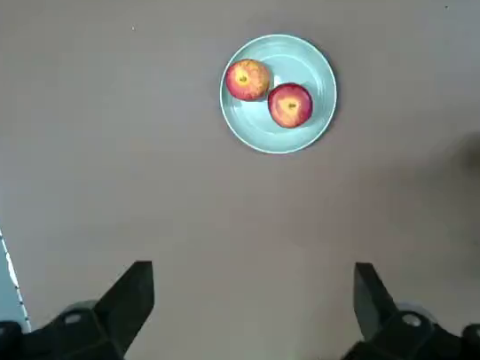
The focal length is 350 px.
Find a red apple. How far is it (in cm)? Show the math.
Position in the image: (288, 98)
Endpoints: (290, 83), (290, 127)
Size in the image = 127 - 83 = 44 px
Real size ~ 6.8 cm
Depth = focal length * real size / size in the image = 350 * 6.8 / 44 = 54.1 cm
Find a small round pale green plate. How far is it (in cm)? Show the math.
Position in the image: (293, 60)
Endpoints: (278, 35), (278, 152)
Size in the image = 152 - 35 = 117 px
Real size ~ 19.9 cm
Depth = focal length * real size / size in the image = 350 * 19.9 / 117 = 59.5 cm
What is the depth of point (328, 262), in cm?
64.0
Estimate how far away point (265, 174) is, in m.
0.631
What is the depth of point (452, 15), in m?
0.542
